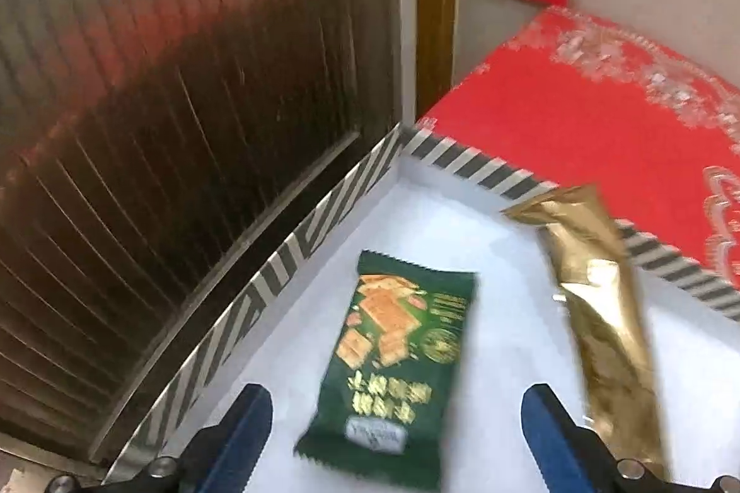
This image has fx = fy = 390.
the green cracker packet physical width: 4.7 centimeters.
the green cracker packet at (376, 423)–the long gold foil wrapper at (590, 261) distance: 9.4 centimeters.
